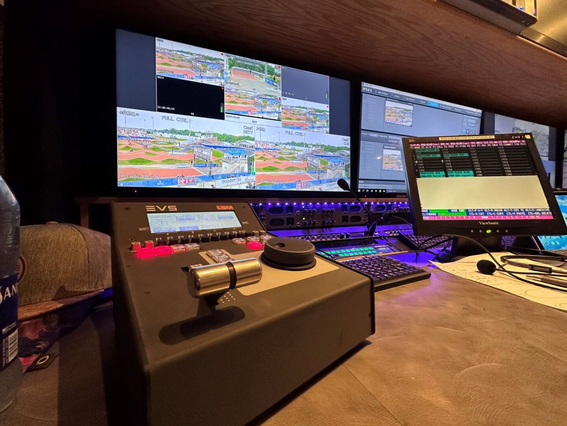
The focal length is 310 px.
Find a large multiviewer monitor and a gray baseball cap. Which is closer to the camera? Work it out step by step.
Large multiviewer monitor: at (225, 120), depth ≈ 76.2 cm
Gray baseball cap: at (60, 266), depth ≈ 45.0 cm
Depths: 45.0 < 76.2
Closer to the camera: gray baseball cap
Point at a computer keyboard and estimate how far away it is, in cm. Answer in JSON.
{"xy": [386, 270], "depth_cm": 58.1}
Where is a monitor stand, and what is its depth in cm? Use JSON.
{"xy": [469, 247], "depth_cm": 76.7}
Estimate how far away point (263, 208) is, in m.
0.796
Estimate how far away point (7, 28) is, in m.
0.607
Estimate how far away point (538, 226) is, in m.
0.735
